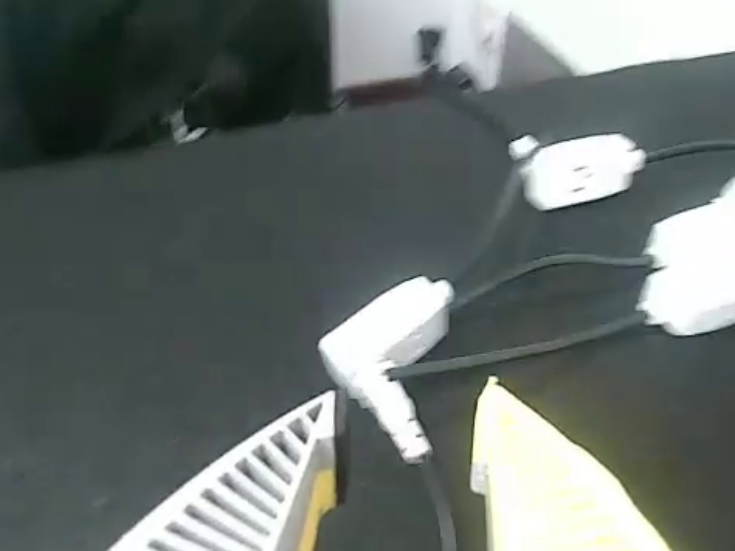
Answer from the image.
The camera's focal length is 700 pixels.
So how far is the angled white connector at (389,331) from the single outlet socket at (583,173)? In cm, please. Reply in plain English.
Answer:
The vector from the angled white connector at (389,331) to the single outlet socket at (583,173) has a length of 15.7 centimeters.
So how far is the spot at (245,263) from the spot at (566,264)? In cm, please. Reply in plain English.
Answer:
The vector from the spot at (245,263) to the spot at (566,264) has a length of 16.6 centimeters.
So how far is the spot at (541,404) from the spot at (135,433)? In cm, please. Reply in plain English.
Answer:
The vector from the spot at (541,404) to the spot at (135,433) has a length of 16.9 centimeters.
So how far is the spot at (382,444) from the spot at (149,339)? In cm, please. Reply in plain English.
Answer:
The vector from the spot at (382,444) to the spot at (149,339) has a length of 12.4 centimeters.
